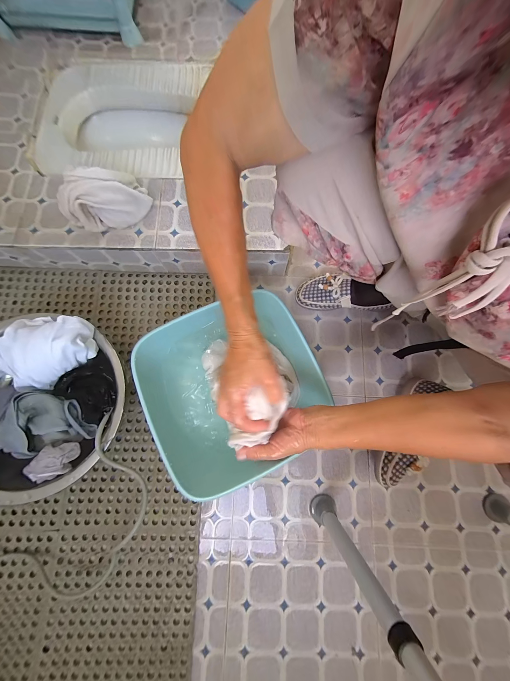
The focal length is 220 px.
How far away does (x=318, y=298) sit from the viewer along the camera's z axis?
523 mm

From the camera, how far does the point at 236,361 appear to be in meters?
0.270

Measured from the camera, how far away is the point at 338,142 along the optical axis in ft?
0.559

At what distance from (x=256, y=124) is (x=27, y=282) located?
69.0 centimetres

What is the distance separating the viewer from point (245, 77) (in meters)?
0.168

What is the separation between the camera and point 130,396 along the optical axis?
0.500 metres

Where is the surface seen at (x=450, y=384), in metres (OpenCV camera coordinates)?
(0.479, 0.108, 0.531)

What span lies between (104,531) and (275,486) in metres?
0.365

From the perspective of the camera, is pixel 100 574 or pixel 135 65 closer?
pixel 100 574

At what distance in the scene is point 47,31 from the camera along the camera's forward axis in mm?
607

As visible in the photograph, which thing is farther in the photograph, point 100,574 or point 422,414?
point 100,574

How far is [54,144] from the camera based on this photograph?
0.533 metres

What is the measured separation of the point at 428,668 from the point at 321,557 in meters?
0.261

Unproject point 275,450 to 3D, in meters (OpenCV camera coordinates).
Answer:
(0.032, 0.168, 0.330)

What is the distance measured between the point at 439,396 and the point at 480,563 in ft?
1.599

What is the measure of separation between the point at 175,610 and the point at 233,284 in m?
0.637

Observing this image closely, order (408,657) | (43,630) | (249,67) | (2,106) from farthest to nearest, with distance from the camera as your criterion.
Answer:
(2,106)
(43,630)
(408,657)
(249,67)

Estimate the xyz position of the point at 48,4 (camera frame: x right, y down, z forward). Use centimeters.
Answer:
(-55.2, -89.7, 57.8)

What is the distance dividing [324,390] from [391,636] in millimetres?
301

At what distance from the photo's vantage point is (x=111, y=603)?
0.429m

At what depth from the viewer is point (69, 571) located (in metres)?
0.436

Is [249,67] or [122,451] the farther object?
[122,451]

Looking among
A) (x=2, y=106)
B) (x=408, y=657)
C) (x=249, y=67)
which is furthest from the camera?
(x=2, y=106)
